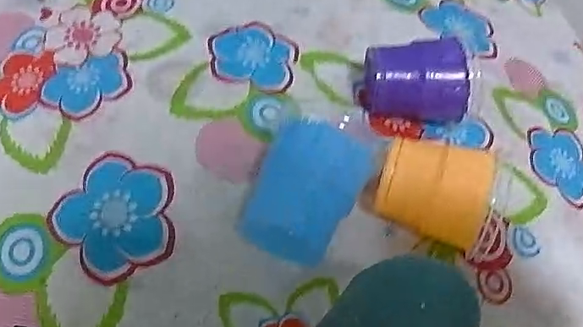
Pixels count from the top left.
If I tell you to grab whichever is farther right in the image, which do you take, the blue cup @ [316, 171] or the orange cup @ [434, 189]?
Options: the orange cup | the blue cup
the orange cup
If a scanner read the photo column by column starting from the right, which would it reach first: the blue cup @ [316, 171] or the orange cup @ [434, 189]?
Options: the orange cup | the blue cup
the orange cup
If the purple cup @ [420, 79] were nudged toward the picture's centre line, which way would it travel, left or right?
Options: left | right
left
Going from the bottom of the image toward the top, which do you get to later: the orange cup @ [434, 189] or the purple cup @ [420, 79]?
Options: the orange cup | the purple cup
the purple cup
